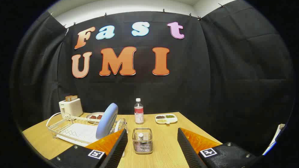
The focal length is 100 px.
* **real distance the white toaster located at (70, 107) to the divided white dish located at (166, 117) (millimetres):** 697
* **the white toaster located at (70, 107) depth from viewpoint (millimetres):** 524
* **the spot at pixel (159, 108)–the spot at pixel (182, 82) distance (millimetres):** 343
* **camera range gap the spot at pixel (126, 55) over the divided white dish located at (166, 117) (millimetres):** 231
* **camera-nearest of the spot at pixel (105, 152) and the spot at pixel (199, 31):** spot at pixel (105, 152)
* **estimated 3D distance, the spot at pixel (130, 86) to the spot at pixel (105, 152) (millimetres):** 791
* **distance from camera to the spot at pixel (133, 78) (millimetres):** 852
